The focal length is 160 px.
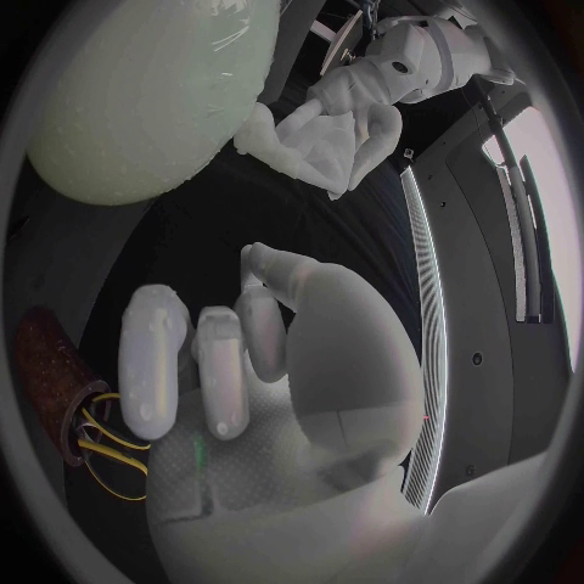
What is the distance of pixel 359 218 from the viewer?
1.073m

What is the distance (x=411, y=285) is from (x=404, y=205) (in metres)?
1.101

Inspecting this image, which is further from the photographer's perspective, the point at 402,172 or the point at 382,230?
the point at 402,172

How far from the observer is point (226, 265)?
0.551m

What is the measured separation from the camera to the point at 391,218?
1384mm

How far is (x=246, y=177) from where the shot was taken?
0.680 metres

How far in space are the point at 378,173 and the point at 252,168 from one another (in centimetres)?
165.5

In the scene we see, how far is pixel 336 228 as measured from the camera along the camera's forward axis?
0.915 meters

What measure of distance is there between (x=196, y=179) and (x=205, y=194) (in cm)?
7.7

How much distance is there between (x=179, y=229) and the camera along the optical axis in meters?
0.495

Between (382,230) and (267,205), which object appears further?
(382,230)

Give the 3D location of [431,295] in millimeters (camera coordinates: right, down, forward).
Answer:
(1385, 27, 1220)

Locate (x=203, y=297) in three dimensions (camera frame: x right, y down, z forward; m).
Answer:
(-0.272, 0.015, 0.491)

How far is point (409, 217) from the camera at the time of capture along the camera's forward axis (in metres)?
1.746

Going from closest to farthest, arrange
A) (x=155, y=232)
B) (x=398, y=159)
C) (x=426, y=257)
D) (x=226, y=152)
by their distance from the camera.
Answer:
(x=155, y=232) → (x=226, y=152) → (x=426, y=257) → (x=398, y=159)

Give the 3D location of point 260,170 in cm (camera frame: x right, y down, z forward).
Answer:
(-13.3, -48.5, 73.0)

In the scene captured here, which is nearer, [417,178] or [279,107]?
[279,107]

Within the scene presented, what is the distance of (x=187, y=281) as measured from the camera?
1.568ft

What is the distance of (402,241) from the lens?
4.583 feet

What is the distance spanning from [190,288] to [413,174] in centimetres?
295.3

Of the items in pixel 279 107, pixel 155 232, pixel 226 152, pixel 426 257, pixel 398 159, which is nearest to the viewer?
pixel 155 232

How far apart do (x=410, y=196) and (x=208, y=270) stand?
259.8 centimetres

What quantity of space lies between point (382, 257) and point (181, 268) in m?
1.266
